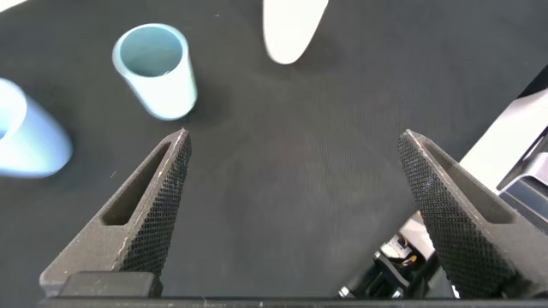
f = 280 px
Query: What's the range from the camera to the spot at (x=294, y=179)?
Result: 13.8in
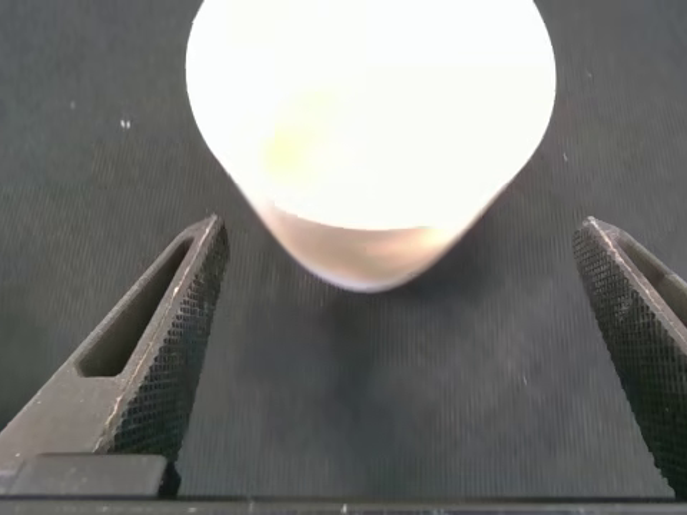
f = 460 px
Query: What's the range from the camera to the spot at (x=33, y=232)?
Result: 7.3in
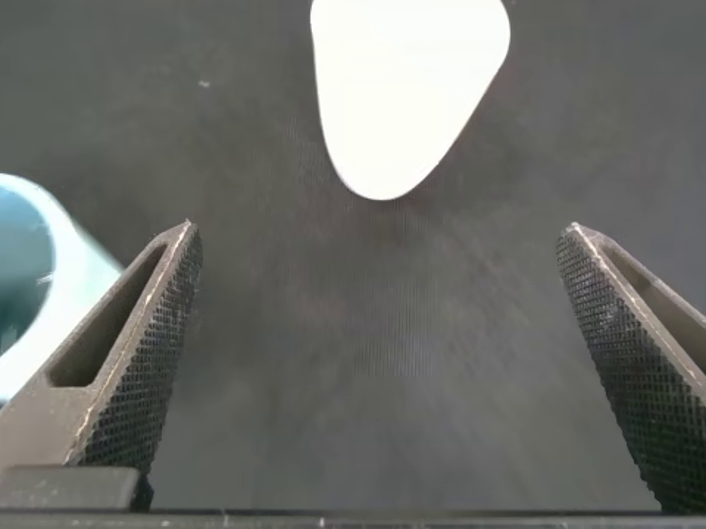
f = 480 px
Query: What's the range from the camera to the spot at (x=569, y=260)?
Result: 4.7in
